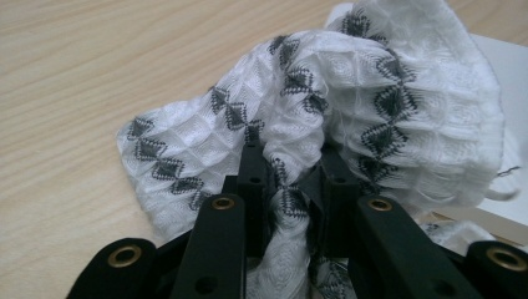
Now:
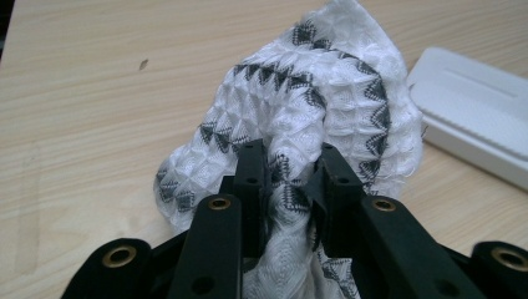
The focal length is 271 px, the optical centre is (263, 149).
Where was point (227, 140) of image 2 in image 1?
moved
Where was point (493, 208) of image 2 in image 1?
hidden
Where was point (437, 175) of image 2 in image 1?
hidden
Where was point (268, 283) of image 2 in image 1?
moved
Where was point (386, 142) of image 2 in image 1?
moved
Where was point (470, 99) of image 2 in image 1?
hidden
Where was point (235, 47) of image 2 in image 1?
[43, 48]
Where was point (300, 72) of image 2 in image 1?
moved
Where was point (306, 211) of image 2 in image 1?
moved
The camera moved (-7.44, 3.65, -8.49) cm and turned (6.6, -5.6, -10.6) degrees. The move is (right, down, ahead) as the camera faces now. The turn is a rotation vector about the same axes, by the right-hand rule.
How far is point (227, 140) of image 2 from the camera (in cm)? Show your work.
Match in image 1: it moved, so can't triangulate
Estimated depth ≈ 10.9 cm
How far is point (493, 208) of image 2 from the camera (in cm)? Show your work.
Match in image 1: hidden, so can't triangulate
Estimated depth ≈ 17.1 cm
